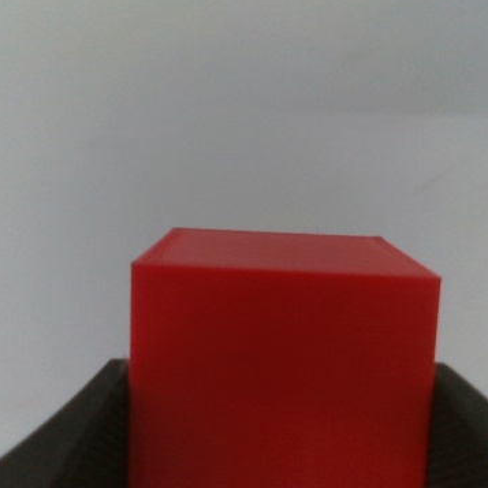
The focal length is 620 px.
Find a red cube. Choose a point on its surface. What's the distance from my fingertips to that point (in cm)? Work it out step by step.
Where the fingertips would meet: pixel (273, 406), depth ≈ 11.9 cm
Red cube: pixel (282, 367), depth ≈ 10.9 cm
Ahead = object depth − fingertip depth = 10.9 − 11.9 = -1.0 cm
Right of the fingertips ≈ 0.1 cm
Down from the fingertips ≈ -0.9 cm
Total distance = √(ahead² + right² + down²) = √((-1.0)² + 0.1² + (-0.9)²) = 1.3 cm
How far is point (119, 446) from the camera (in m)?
0.105
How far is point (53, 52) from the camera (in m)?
0.254
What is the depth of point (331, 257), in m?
0.130
